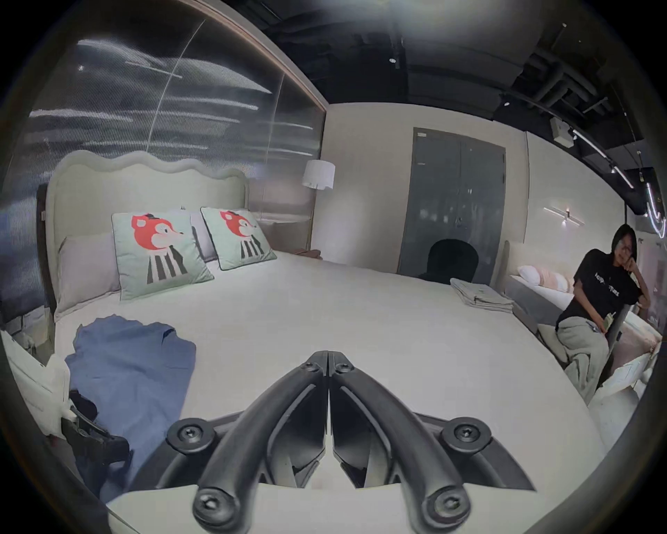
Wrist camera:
**The point at (x=186, y=293) or the point at (x=301, y=241), which one's closer? Answer in a sentence.**
Of the point at (x=301, y=241) and the point at (x=186, y=293), the shallower in depth is the point at (x=186, y=293).

**Depth of the point at (x=447, y=264) from the viewer (centimetres)? Answer in a sentence.**
The point at (x=447, y=264) has a depth from the camera of 167cm.

**How far away does the point at (x=454, y=228) sit from the point where this was shot (centimetres)? Answer in a sentence.**
The camera depth at the point at (x=454, y=228) is 239cm.

**Between the point at (x=476, y=273) and the point at (x=301, y=241), what's the distance (centimetres)? Answer in a sentence.**
The point at (x=301, y=241) lies at a distance from the point at (x=476, y=273) of about 261cm.

